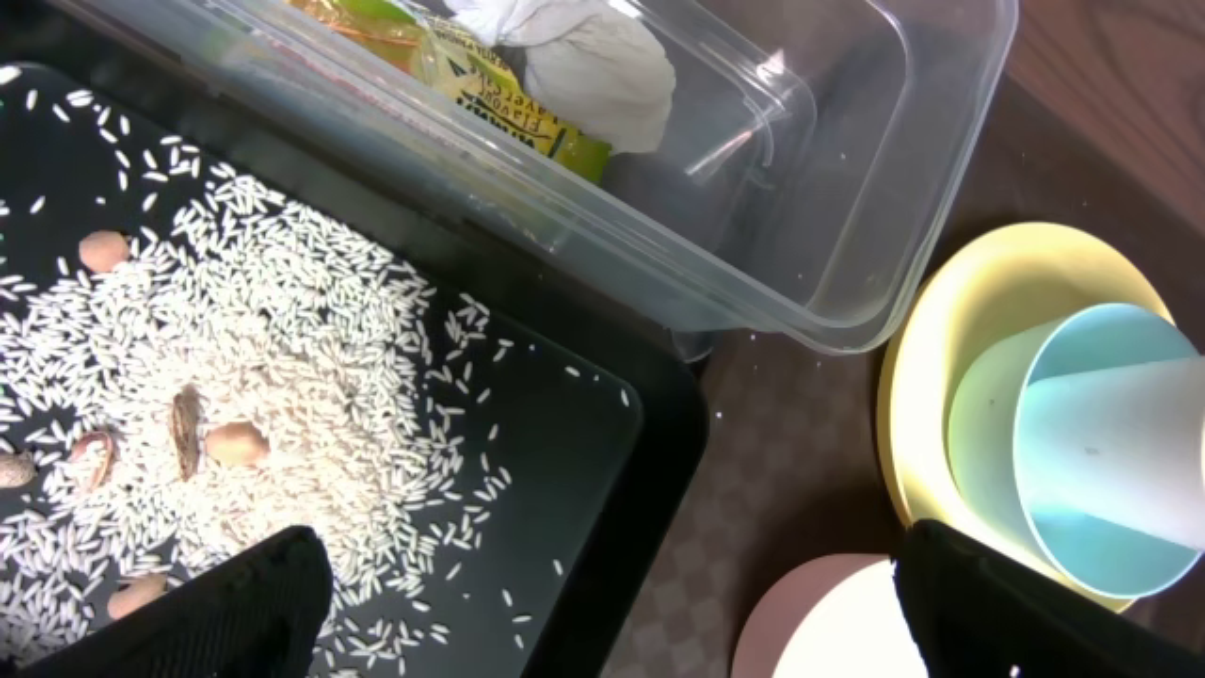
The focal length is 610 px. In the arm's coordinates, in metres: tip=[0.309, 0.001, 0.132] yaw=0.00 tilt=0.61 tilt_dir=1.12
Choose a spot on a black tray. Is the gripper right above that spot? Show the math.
Black tray: at (622, 477)
Spot straight below the gripper: (494, 463)
Offset right in the picture ≈ 0.050 m
Offset up in the picture ≈ -0.006 m
Picture right, in the arm's axes = (cos(yaw), sin(yaw)) = (cos(0.00), sin(0.00)) = (1.000, 0.000)
Picture up, in the arm's axes = (-sin(yaw), cos(yaw)) = (0.000, 1.000)
Move = offset right × picture right + offset up × picture up = 0.050 × (1.000, 0.000) + (-0.006) × (0.000, 1.000) = (0.050, -0.006) m
New position = tip + move = (0.309, 0.001) + (0.050, -0.006) = (0.359, -0.005) m
Length of the move = √(0.050² + (-0.006)²) = 0.050 m
Lined up (within 0.02 m)? 0.050 ≥ 0.02, so no
